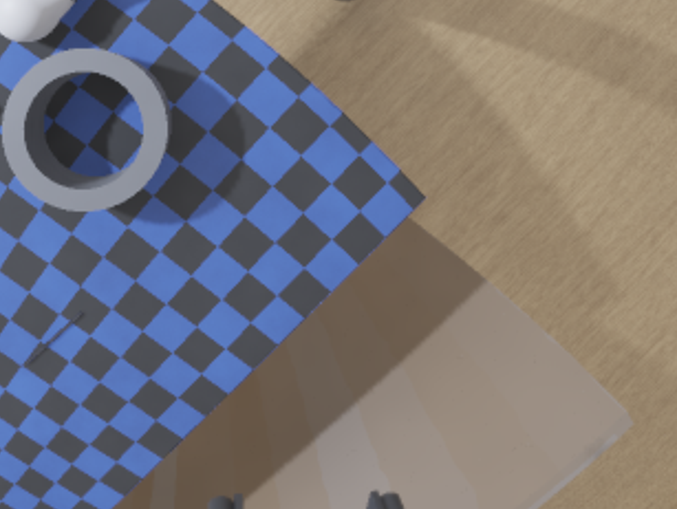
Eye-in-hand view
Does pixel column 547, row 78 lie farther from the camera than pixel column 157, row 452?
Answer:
yes
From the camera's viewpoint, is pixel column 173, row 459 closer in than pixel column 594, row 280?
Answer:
yes
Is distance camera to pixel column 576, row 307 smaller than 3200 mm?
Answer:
yes
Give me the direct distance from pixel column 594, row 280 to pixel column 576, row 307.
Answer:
I'd say 86 mm.
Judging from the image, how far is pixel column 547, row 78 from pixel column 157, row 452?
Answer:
~1173 mm
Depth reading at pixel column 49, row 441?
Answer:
Maybe 429 mm.
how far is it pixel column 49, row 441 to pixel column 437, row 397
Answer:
Looks like 388 mm.
